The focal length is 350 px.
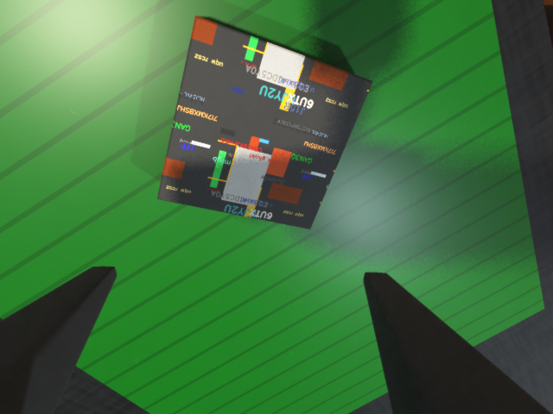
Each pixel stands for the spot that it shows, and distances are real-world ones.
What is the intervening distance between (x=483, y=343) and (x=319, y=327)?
0.609 ft

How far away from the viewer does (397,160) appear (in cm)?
22.9

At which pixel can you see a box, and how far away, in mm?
[257, 128], 177 mm

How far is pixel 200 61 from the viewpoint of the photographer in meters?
0.157

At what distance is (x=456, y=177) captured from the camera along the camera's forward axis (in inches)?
9.62

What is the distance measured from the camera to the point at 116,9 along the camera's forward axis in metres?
0.161

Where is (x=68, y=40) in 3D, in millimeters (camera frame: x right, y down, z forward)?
(-98, -78, 163)

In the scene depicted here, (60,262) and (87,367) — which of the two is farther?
(87,367)

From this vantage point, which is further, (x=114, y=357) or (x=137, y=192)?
(x=114, y=357)

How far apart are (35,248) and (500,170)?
12.32 inches

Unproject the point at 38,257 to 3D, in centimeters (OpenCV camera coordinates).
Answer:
(-14.5, 3.1, 21.1)

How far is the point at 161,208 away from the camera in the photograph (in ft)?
0.694

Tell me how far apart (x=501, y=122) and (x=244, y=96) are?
177mm

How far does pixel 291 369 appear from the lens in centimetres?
30.7

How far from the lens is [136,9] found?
0.533 feet

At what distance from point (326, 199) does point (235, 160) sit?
0.076m

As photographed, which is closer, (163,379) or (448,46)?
(448,46)

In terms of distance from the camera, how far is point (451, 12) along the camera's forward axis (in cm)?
19.1
